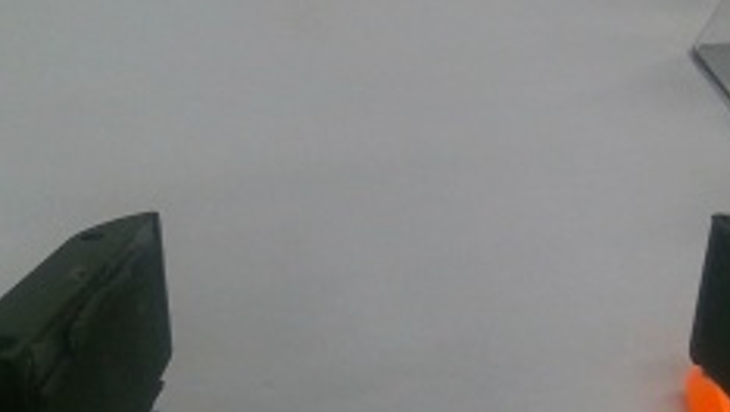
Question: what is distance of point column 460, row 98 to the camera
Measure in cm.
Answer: 22.7 cm

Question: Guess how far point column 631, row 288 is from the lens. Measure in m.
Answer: 0.189 m

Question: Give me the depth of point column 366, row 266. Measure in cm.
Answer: 18.0 cm

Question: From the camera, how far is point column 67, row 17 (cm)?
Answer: 22.3 cm

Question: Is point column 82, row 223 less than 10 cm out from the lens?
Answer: No

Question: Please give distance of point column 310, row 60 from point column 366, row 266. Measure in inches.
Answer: 3.2 in

